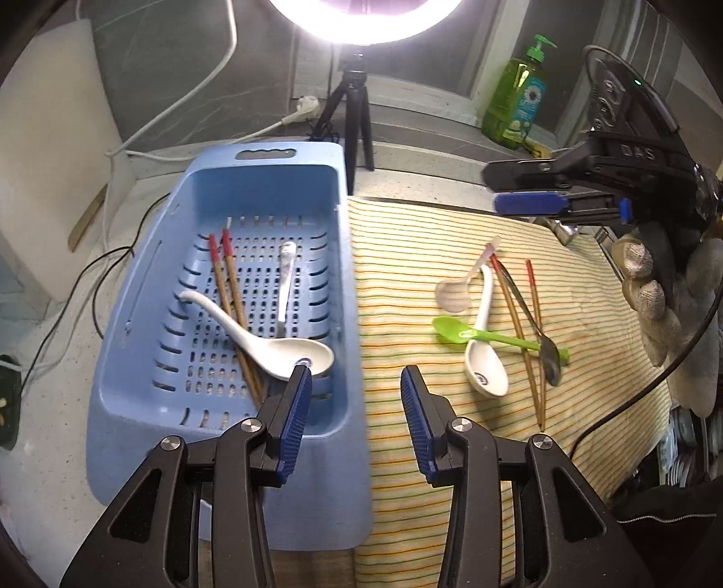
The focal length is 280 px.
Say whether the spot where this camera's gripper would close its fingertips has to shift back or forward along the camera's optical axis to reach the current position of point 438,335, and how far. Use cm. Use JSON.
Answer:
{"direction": "forward", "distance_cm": 10.3}

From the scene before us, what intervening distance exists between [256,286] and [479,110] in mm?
589

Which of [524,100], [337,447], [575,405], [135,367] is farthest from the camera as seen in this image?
[524,100]

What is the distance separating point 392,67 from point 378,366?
546 mm

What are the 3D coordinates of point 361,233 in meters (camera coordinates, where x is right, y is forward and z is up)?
(0.006, 0.288, 0.071)

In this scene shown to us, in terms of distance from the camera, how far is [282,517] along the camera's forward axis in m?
0.102

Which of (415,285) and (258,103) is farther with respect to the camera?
(258,103)

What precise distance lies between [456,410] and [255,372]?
16.4cm

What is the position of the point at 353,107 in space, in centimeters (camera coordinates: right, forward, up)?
(-0.3, 30.4, 25.5)

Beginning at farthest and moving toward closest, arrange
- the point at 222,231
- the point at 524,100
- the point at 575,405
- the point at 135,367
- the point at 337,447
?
the point at 524,100, the point at 222,231, the point at 575,405, the point at 135,367, the point at 337,447

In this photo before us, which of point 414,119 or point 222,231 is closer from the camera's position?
point 222,231

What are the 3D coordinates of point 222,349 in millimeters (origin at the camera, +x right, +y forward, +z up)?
(-117, 220, -43)

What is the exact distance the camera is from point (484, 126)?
0.467 meters

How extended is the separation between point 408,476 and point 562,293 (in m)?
0.306

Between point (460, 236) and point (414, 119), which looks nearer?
point (460, 236)

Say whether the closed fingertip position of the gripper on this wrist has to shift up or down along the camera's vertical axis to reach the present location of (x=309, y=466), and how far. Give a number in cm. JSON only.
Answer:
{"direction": "down", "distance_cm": 4.8}

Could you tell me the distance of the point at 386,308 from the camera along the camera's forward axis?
23.9 cm

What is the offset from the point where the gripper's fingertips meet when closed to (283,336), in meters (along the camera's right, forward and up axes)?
(-0.062, 0.103, 0.003)

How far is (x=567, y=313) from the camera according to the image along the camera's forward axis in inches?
10.93

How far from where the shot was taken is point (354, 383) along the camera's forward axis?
0.148m

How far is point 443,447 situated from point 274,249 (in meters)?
0.268

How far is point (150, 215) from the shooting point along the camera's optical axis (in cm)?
30.8

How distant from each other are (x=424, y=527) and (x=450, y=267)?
246mm

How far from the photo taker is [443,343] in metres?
0.230

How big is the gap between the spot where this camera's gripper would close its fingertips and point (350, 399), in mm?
22

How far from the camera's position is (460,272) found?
28.2cm

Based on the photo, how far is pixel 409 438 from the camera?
177 mm
